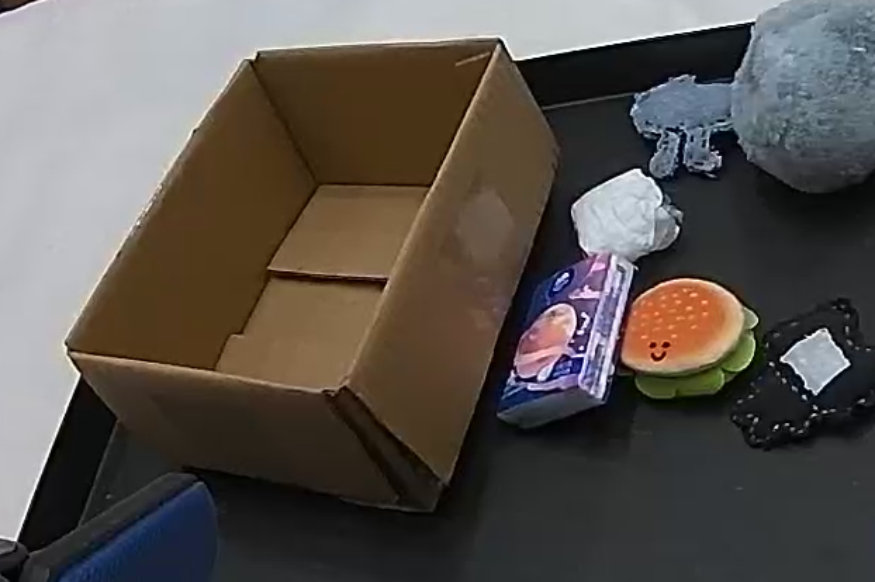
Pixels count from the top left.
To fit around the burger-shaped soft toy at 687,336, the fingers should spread 5 centimetres.
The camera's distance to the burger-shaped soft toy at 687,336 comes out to 43 centimetres.
